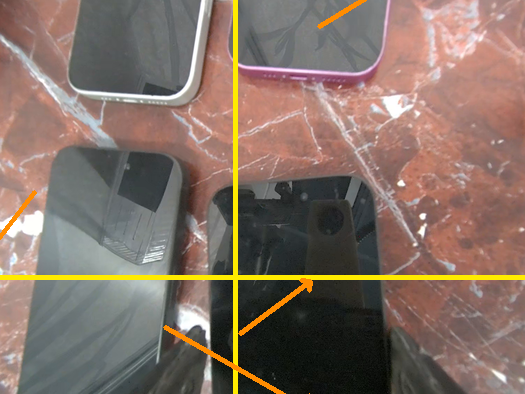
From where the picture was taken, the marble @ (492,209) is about 3.8 inches away.
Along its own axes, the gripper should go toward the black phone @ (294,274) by 0.1 inches right and 0.8 inches up.
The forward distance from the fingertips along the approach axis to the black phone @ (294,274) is 0.5 inches.
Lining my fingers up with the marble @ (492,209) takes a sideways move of 3.3 inches right.
